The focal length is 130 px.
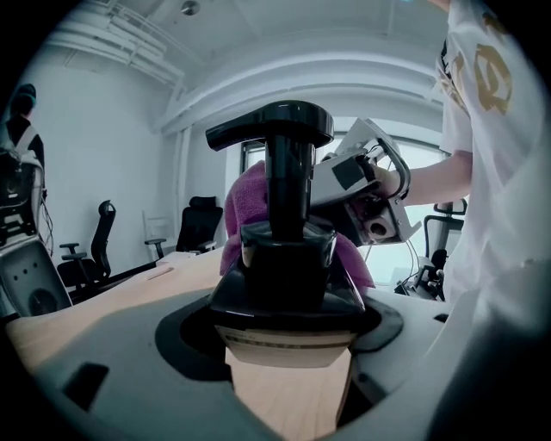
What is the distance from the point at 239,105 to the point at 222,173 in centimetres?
79.0

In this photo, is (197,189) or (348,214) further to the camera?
(197,189)

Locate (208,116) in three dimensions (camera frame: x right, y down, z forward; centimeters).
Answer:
(-88.3, -128.6, 123.4)

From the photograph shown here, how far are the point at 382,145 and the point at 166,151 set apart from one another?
2419 millimetres

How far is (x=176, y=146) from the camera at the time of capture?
1.35 m

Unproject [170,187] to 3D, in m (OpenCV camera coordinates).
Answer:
(-1.653, -0.508, 1.599)

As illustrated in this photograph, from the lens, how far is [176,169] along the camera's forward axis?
4.567 ft

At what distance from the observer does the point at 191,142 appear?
1.50m

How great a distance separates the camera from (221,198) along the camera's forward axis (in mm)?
1438

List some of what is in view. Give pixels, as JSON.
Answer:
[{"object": "cloth", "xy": [243, 207]}, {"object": "black soap dispenser", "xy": [283, 233]}]

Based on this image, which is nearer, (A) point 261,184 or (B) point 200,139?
(A) point 261,184

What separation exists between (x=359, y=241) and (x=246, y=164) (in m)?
1.72

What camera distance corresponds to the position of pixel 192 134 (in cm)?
148.0

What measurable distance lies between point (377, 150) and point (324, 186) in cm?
10.1

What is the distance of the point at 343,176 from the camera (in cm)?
9.0

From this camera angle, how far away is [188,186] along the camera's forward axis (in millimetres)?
1586

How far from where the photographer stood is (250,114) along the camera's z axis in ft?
0.25

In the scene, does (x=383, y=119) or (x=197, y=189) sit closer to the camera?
(x=383, y=119)
